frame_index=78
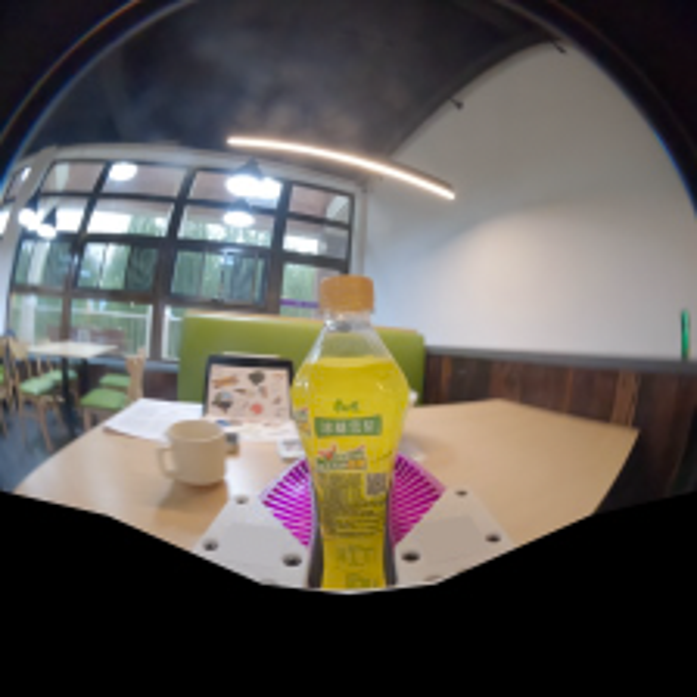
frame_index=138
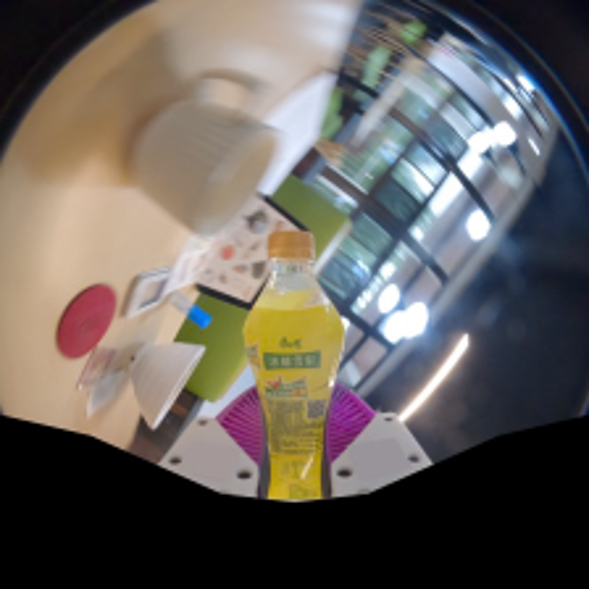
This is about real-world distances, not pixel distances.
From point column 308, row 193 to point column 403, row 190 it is 224.7 cm.
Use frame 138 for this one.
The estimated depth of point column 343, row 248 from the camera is 287.4 cm.
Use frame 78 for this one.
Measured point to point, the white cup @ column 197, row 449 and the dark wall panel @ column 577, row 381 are 105.4 cm apart.
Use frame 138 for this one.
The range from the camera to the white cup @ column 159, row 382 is 28.5 cm.
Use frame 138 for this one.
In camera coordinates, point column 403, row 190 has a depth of 259.0 cm.
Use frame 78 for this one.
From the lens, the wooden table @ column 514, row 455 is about 44.0 cm away.
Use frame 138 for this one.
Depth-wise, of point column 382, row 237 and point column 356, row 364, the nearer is point column 382, row 237.
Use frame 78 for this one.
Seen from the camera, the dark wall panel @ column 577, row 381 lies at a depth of 68.3 cm.
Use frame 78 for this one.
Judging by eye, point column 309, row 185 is 304.3 cm from the camera.
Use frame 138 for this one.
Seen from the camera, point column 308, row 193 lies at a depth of 103.8 cm.
